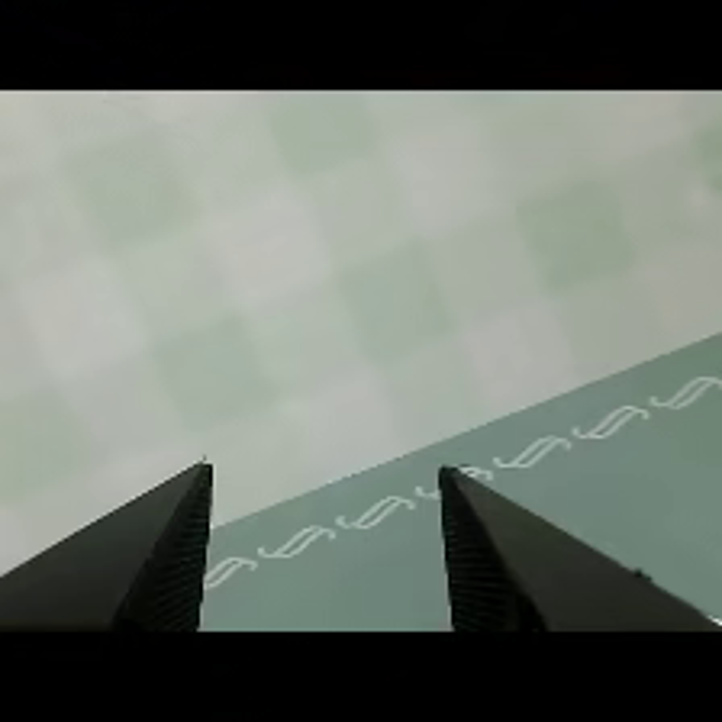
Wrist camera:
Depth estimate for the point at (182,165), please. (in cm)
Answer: 29.2 centimetres or so.
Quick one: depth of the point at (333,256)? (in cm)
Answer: The depth is 30.0 centimetres.
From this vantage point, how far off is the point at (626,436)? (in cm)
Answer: Looks like 31.4 centimetres.
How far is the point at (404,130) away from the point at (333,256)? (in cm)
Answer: They're about 5.5 centimetres apart.
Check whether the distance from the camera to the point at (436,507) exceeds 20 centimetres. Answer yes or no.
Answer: Yes
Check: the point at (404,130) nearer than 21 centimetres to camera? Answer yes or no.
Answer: No
